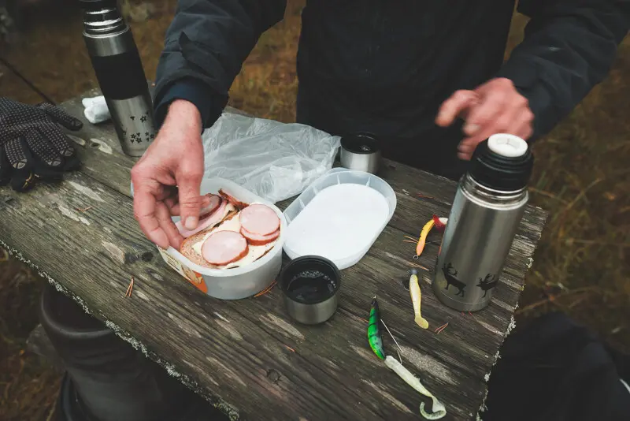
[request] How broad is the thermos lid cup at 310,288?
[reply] 70 mm.
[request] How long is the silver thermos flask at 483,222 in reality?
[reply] 197 mm.
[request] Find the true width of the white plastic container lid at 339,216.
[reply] 132 mm.
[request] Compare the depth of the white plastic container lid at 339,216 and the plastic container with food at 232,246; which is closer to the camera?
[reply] The plastic container with food.
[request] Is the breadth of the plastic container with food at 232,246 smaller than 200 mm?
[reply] Yes.
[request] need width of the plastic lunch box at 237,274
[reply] 137 mm.
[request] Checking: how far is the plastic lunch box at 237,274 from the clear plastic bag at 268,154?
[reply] 318 mm.
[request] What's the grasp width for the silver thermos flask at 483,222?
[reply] 73 mm.
